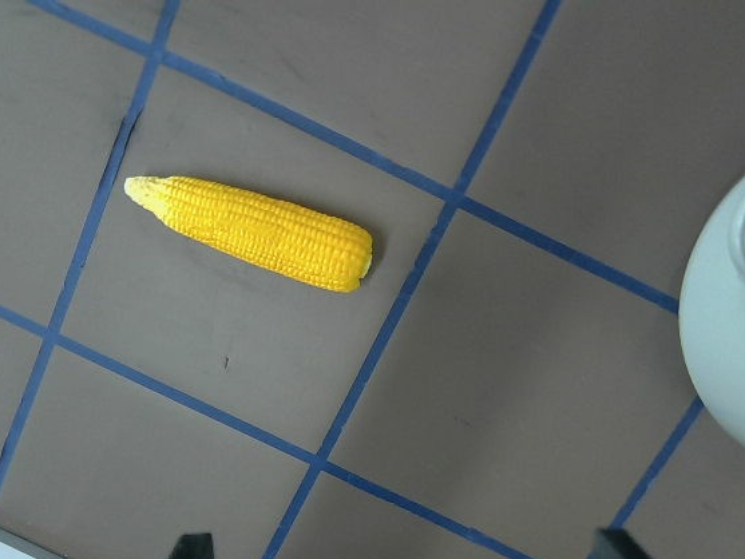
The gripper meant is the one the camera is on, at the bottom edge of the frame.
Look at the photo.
1. How much should the hand move in the plane perpendicular to the gripper's axis to point right at the corn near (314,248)?
3.7 cm to the left; 8.1 cm up.
2. What's the along-axis gap between the gripper tips and the corn?
About 27.3 cm.
